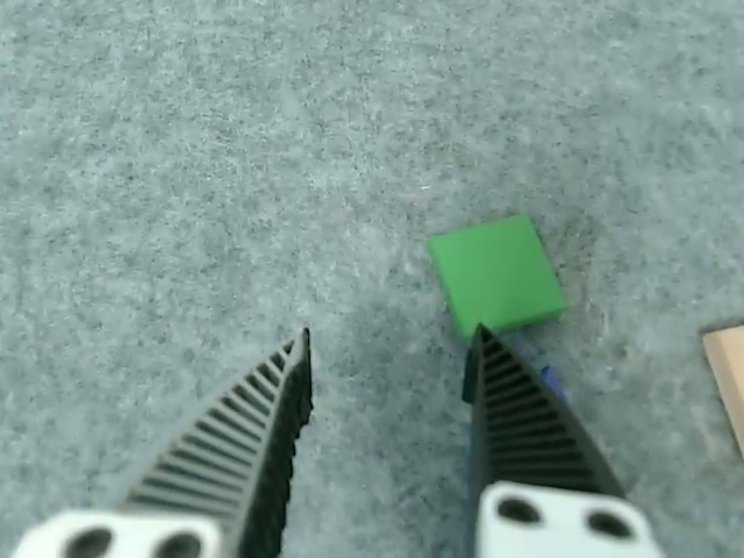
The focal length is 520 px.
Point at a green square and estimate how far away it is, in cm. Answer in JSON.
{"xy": [496, 276], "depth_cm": 16.5}
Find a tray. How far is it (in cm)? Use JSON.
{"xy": [727, 372], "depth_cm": 16.2}
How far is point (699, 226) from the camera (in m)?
0.18
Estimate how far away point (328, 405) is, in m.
0.17
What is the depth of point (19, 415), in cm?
16.7
